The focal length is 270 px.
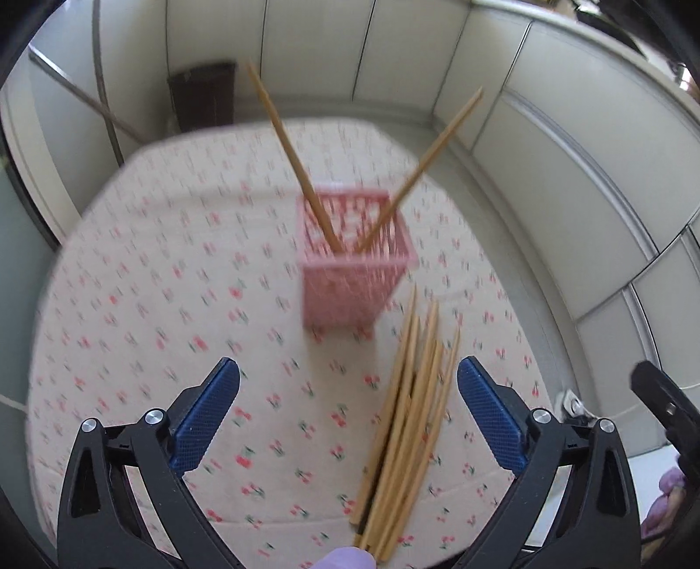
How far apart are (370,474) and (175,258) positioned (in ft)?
0.937

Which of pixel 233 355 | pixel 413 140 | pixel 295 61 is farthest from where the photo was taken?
pixel 413 140

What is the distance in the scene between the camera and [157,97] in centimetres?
61.3

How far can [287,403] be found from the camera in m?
0.203

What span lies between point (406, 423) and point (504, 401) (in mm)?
154

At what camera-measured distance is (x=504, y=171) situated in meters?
0.749

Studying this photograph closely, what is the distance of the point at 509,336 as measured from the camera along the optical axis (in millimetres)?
274

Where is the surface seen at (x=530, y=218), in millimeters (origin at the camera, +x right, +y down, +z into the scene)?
(557, -208, 678)

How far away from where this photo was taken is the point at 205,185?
30.9cm

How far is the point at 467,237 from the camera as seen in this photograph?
1.150 ft

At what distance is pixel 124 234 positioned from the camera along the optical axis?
0.833 feet

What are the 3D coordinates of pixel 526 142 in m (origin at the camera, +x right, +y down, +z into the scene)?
(0.551, -0.447, 0.620)

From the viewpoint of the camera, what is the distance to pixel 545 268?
66.1 cm

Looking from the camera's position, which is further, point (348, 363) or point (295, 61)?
point (295, 61)

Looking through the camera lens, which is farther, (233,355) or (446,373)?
(446,373)

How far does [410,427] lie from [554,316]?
2.371 feet

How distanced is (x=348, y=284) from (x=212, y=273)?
0.157 m
